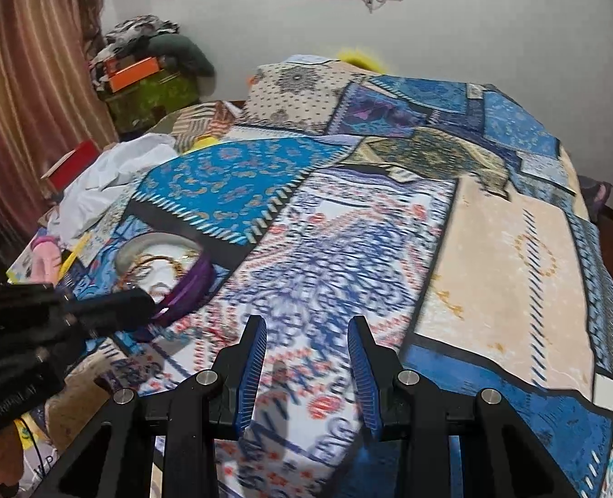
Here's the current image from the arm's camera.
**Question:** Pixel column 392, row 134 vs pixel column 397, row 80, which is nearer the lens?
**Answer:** pixel column 392, row 134

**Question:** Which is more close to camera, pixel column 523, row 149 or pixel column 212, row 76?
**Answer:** pixel column 523, row 149

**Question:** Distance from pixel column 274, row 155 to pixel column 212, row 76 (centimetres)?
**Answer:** around 155 centimetres

